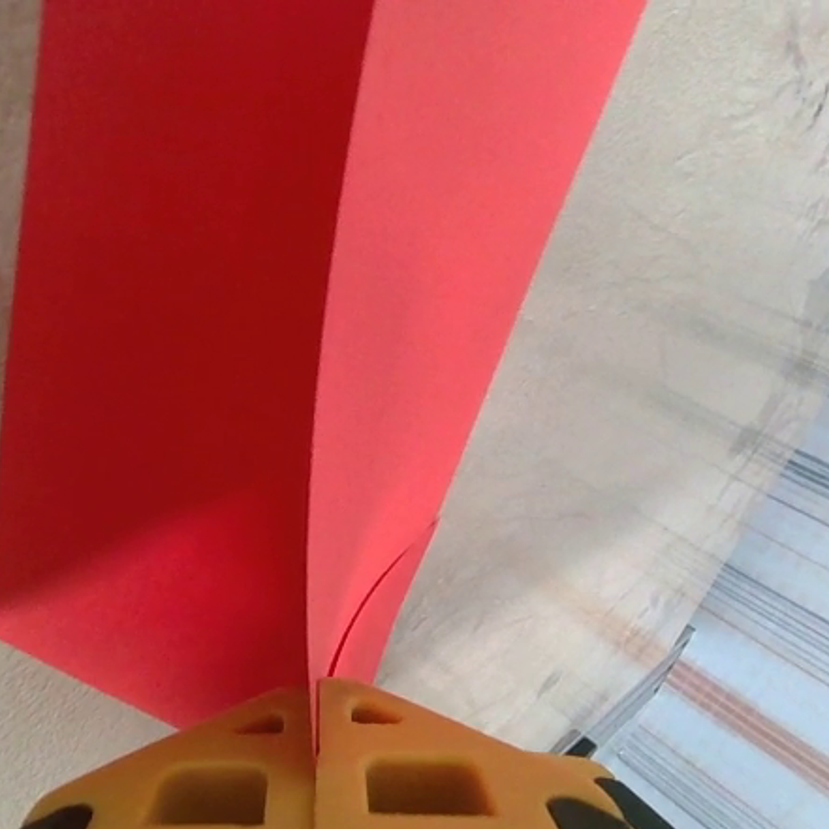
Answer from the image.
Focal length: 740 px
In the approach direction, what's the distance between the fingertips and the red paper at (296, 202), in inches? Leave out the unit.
0.8

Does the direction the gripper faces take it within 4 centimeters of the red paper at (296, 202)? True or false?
False.

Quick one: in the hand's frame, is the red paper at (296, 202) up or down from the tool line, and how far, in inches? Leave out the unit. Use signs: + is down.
-2.4

